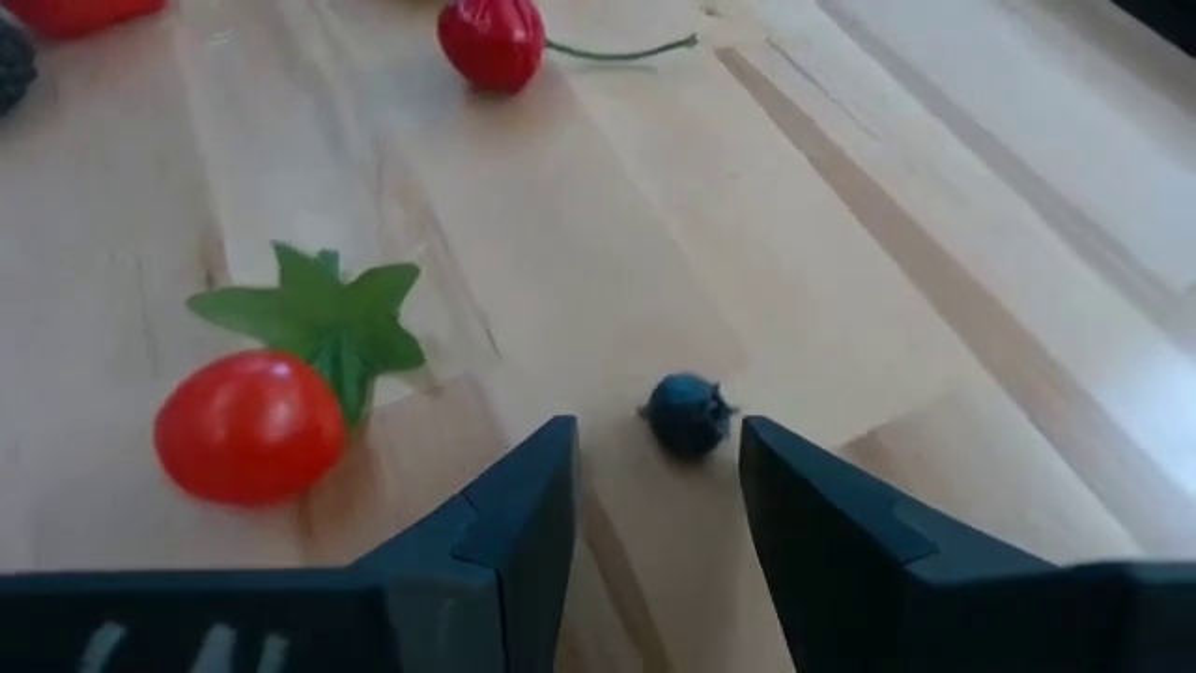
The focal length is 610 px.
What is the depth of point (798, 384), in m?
0.120
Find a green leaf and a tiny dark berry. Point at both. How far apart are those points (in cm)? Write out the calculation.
Green leaf: at (305, 305), depth ≈ 11.4 cm
Tiny dark berry: at (686, 415), depth ≈ 11.0 cm
Difference across the image ≈ 7.4 cm
Depth difference = 11.4 − 11.0 = 0.4 cm
Straight-line distance = √(difference across the image² + depth difference²) = √(7.4² + 0.4²) = 7.4 cm
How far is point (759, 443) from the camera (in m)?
0.093
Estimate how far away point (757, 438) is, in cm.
9.5
